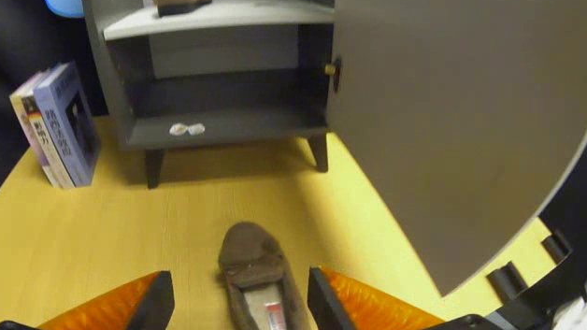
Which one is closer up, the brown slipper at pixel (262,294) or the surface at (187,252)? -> the brown slipper at pixel (262,294)
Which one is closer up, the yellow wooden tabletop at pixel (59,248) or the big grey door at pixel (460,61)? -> the big grey door
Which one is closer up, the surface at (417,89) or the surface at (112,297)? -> the surface at (112,297)
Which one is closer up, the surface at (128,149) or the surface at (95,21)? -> the surface at (95,21)
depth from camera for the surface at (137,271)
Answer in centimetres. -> about 38.2 centimetres
